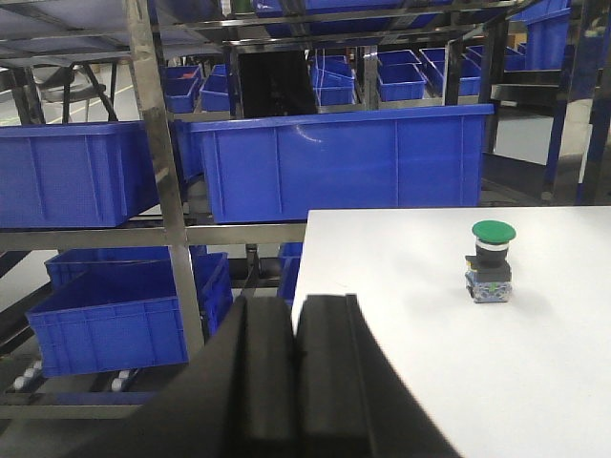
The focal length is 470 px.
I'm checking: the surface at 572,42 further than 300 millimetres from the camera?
yes
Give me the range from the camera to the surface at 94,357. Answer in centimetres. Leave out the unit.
105.3
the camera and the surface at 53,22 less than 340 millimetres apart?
no
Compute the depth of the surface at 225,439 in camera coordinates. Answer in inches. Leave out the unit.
2.6
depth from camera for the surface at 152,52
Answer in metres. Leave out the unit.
0.702
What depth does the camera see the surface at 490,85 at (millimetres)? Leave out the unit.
1237
